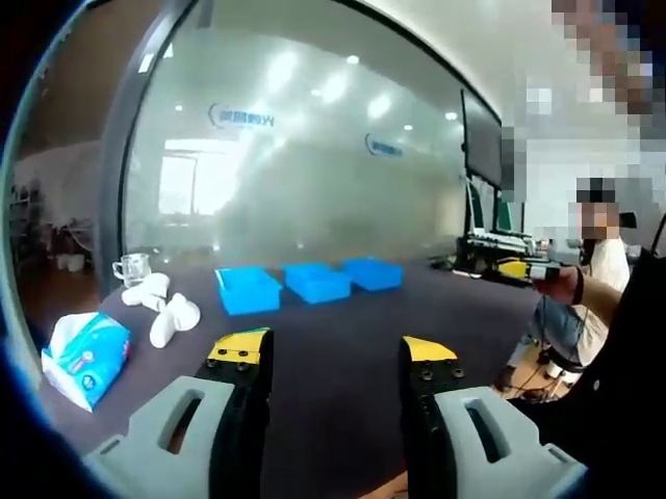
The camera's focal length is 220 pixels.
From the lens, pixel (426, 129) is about 109 centimeters away.
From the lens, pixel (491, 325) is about 34 centimeters away.
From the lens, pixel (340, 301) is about 49 centimeters away.
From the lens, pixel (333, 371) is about 24 centimeters away.
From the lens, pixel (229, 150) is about 61 centimeters away.
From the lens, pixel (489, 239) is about 74 centimeters away.
